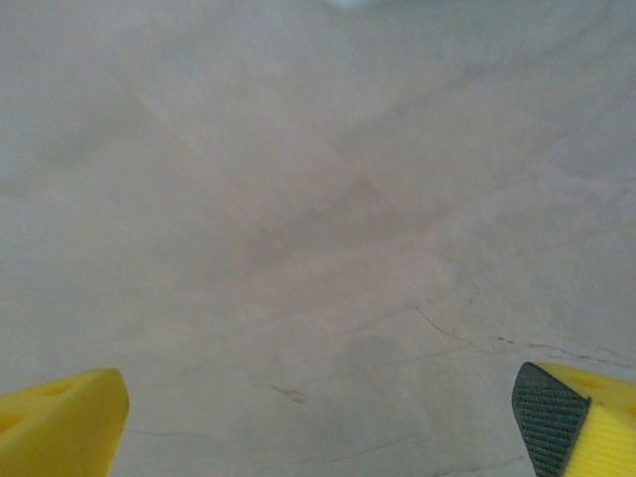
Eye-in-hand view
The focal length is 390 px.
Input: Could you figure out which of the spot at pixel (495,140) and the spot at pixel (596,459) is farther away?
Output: The spot at pixel (495,140)
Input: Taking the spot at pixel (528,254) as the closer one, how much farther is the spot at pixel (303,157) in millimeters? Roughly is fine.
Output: Approximately 28 mm
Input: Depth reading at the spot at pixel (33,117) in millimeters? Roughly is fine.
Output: Approximately 231 mm
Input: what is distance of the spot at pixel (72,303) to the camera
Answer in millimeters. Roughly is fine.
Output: Approximately 193 mm
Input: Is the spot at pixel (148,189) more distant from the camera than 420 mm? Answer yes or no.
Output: No
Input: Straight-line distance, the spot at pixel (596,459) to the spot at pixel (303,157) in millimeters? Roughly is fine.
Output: Approximately 166 mm
